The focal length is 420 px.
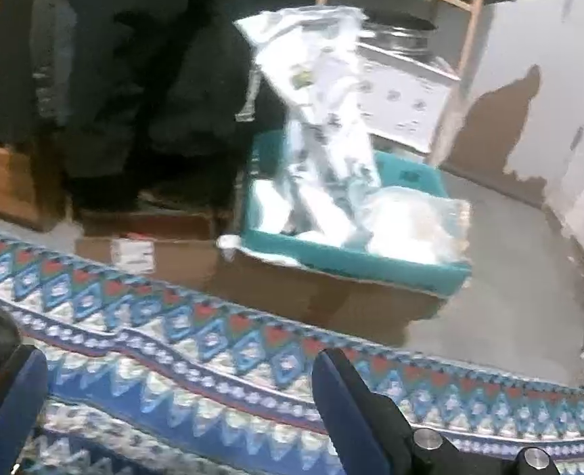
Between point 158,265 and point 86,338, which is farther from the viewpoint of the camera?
point 158,265

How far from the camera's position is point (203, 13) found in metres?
0.529

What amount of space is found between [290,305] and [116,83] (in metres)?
0.411

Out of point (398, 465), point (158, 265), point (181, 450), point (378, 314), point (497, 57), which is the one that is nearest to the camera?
point (398, 465)

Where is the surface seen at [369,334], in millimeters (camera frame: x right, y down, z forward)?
(133, 157, 678)

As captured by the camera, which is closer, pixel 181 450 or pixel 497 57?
pixel 181 450

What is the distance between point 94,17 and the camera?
446mm

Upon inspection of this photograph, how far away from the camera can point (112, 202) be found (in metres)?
0.837

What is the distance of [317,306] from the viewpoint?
0.627m

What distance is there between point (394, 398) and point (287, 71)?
0.403m

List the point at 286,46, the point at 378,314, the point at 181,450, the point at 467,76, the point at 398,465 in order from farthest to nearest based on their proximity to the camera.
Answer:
1. the point at 467,76
2. the point at 378,314
3. the point at 286,46
4. the point at 181,450
5. the point at 398,465

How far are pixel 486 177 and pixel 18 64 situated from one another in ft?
5.832

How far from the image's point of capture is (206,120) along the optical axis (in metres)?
0.632

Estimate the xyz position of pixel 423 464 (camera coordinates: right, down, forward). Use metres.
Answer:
(0.029, 0.044, 0.072)

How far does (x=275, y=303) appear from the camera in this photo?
0.623 metres

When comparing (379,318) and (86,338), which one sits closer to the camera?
(86,338)

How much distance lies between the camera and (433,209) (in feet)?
1.960

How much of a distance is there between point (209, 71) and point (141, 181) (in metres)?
0.374

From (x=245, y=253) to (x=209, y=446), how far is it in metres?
0.295

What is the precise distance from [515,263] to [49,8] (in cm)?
152.1

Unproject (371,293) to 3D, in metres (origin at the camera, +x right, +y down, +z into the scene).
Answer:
(0.120, 0.080, 0.608)

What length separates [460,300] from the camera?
1123mm

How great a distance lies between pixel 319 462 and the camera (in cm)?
32.4
